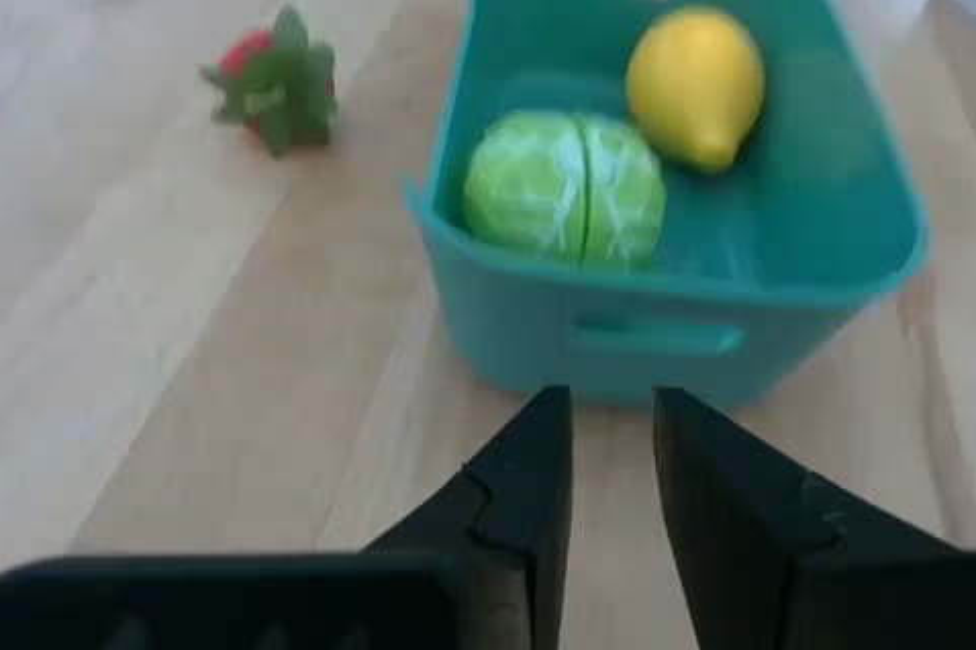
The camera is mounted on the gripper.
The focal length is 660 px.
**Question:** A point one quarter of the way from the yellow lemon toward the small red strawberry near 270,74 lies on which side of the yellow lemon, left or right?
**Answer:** Left

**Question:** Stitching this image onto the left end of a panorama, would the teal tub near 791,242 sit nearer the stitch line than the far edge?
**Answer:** Yes

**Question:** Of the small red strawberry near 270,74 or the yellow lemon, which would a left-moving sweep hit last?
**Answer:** The small red strawberry

